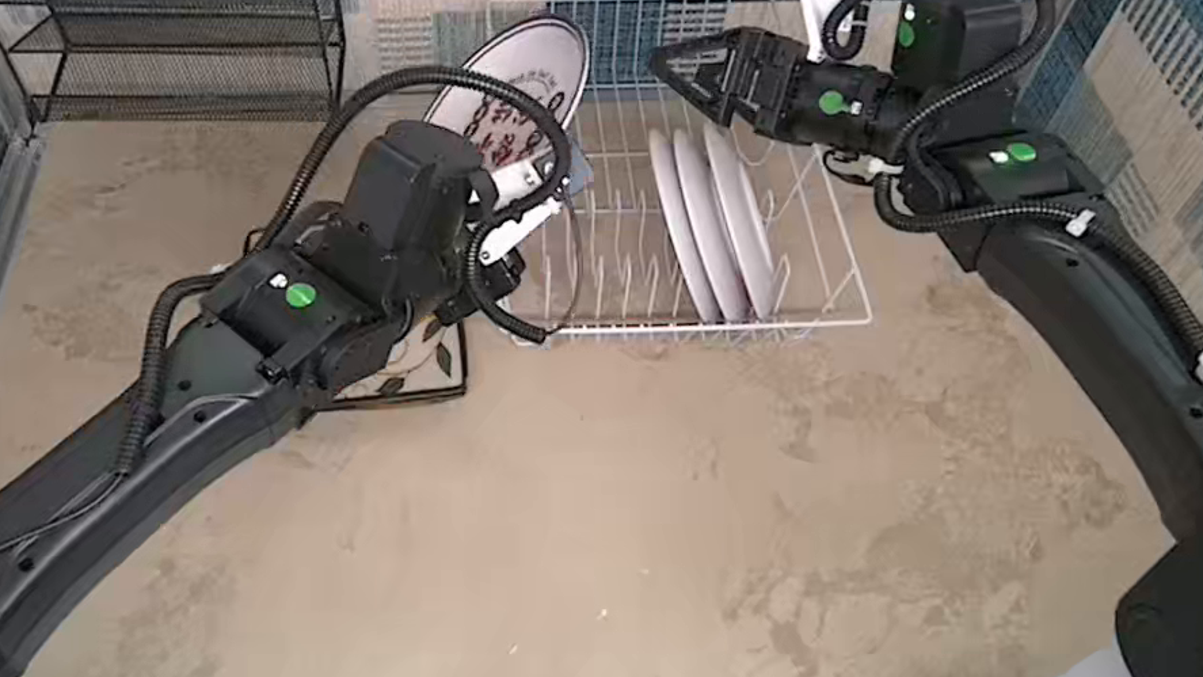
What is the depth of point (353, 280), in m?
0.561
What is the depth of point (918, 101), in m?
0.646
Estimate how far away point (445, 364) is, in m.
0.959
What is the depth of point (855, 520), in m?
0.903
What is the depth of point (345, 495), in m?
0.923
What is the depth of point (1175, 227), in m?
0.981
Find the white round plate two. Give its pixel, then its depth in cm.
(686, 248), 89.7 cm
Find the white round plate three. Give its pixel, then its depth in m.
(704, 204), 0.920 m
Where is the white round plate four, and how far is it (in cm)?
(737, 196), 93.2 cm
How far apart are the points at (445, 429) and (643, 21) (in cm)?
52.9
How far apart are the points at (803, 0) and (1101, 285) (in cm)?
26.3
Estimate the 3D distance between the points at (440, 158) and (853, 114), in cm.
28.7
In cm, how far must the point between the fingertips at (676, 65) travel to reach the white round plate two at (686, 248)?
20.1
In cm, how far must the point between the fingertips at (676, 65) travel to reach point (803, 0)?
10.6
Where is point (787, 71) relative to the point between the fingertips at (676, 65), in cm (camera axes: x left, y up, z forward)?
-5.3, -1.6, -9.5
